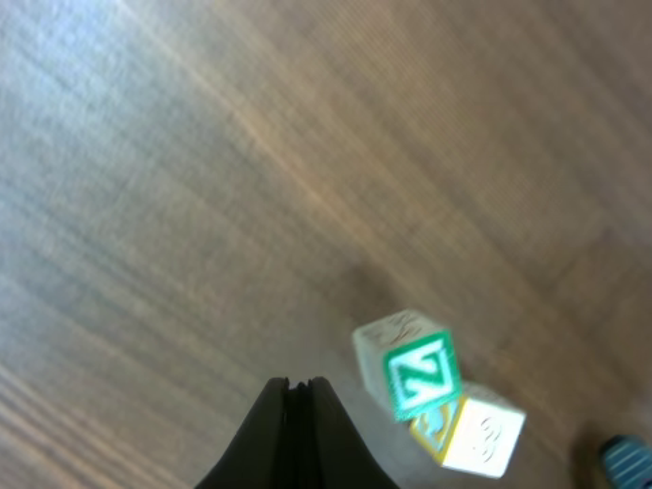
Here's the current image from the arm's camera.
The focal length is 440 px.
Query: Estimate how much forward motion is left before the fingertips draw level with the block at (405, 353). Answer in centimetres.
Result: 6.0 cm.
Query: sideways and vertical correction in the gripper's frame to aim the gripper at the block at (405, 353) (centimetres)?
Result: It's 3.9 cm to the right and 3.7 cm down in the gripper's frame.
